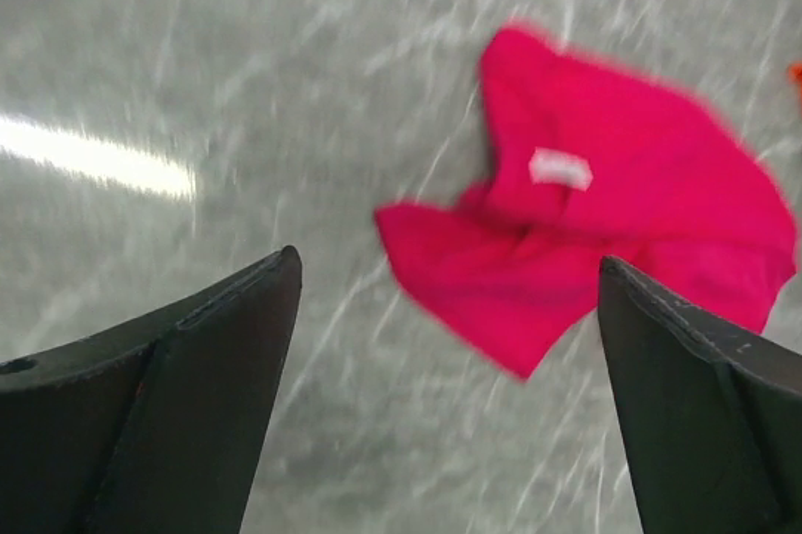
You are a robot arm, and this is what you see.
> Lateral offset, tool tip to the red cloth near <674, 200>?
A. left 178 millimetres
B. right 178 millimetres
B
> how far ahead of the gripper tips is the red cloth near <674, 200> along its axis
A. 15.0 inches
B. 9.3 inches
B
